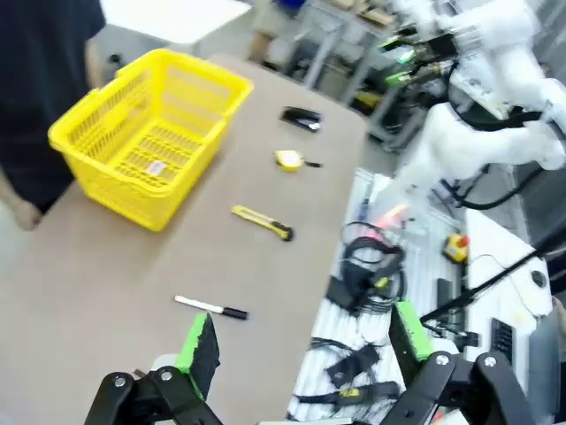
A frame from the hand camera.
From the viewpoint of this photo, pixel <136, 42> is 185.8 centimetres away.
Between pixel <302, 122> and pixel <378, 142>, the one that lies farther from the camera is pixel <378, 142>.
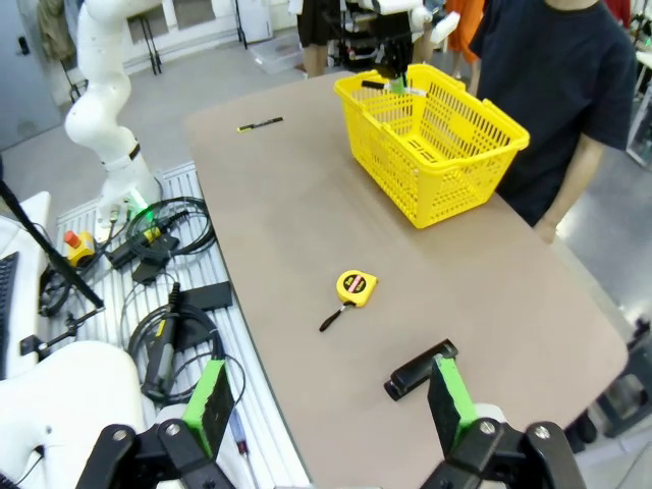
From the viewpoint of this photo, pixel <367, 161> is 78.2 centimetres away.
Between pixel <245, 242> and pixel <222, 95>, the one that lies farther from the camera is pixel <222, 95>.
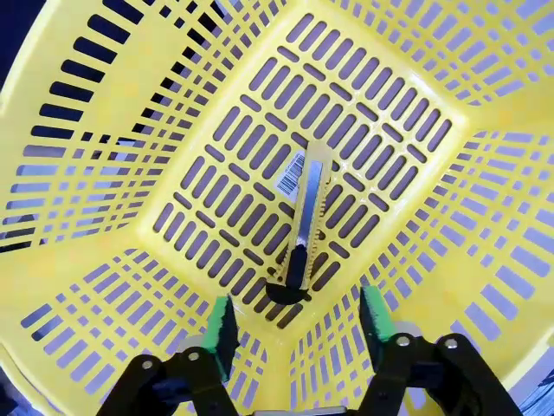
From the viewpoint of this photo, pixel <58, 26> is 9.1 centimetres away.
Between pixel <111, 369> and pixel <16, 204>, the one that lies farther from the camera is pixel <111, 369>.
